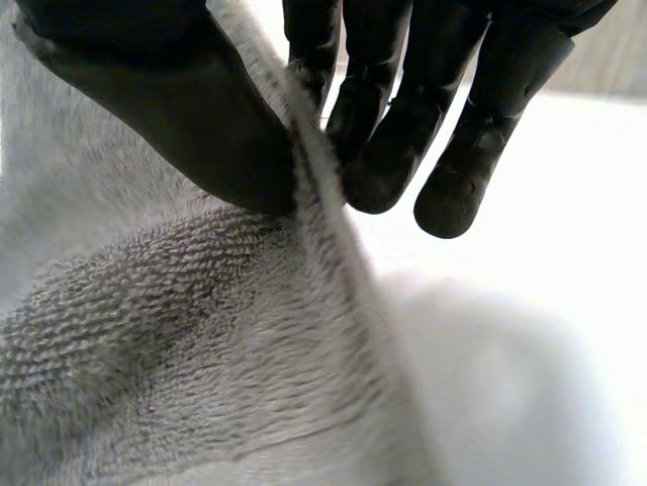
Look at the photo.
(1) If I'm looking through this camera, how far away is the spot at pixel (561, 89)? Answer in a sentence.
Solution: Its depth is about 555 mm.
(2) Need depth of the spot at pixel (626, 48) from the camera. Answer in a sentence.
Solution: I'd say 486 mm.
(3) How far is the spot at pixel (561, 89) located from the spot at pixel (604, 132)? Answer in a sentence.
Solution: They're about 177 mm apart.
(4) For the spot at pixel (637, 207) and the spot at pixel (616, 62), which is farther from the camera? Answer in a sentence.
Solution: The spot at pixel (616, 62) is further away.
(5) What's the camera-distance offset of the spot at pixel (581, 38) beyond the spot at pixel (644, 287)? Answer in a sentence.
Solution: The gap is 317 mm.
